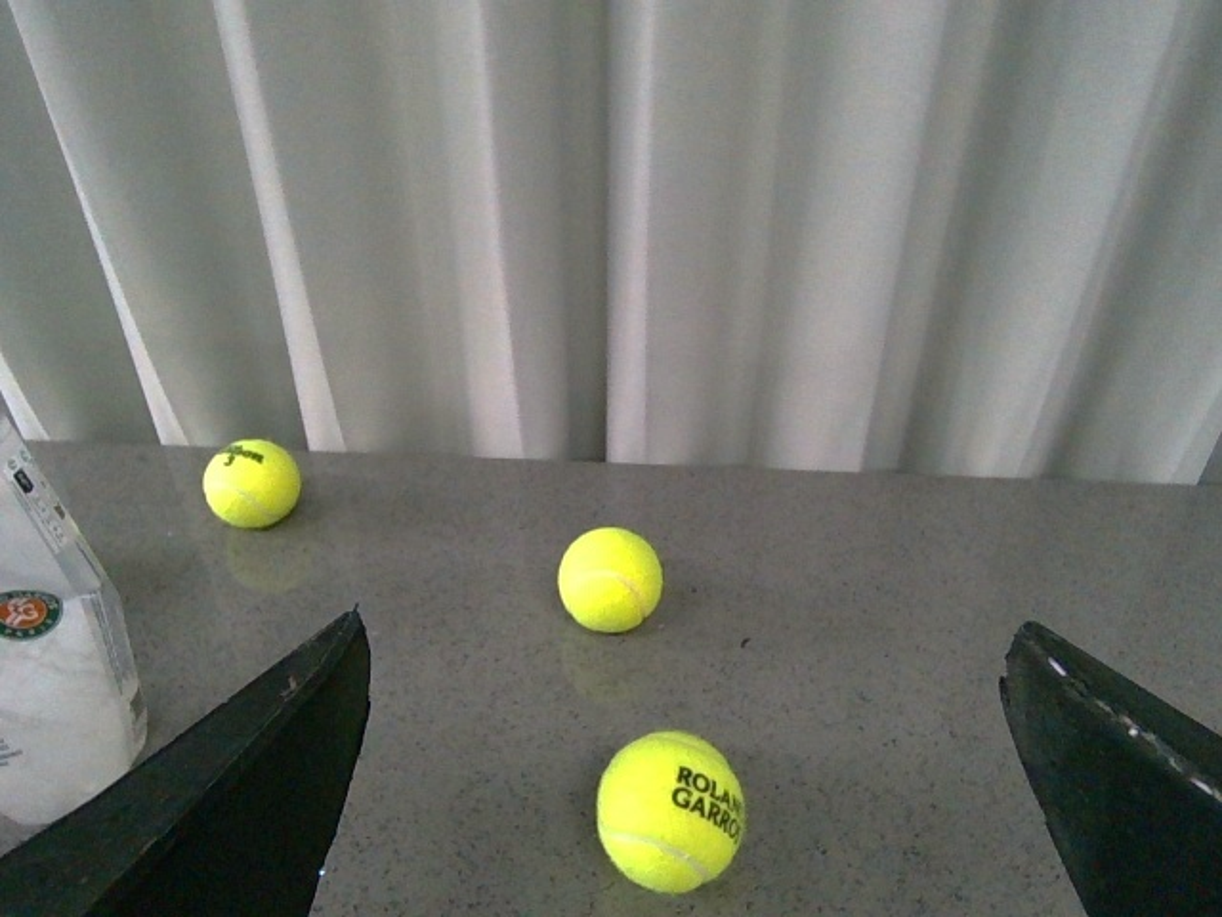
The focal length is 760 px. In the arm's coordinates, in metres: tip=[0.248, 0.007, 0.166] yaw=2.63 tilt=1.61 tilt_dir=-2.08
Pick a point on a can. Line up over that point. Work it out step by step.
Can: pixel (56, 648)
Spot straight below the gripper: below the picture
Error right in the picture ≈ -0.262 m
Error up in the picture ≈ 0.180 m
Picture right, in the arm's axes = (cos(yaw), sin(yaw)) = (cos(2.63), sin(2.63)) = (-0.872, 0.490)
Picture up, in the arm's axes = (-sin(yaw), cos(yaw)) = (-0.490, -0.872)
Move = error right × picture right + error up × picture up = -0.262 × (-0.872, 0.490) + 0.180 × (-0.490, -0.872) = (0.140, -0.285) m
Target = tip + move = (0.248, 0.007) + (0.140, -0.285) = (0.388, -0.278) m
Length of the move = √(0.140² + (-0.285)²) = 0.318 m
Lined up already (within 0.02 m)? 0.318 ≥ 0.02, so no
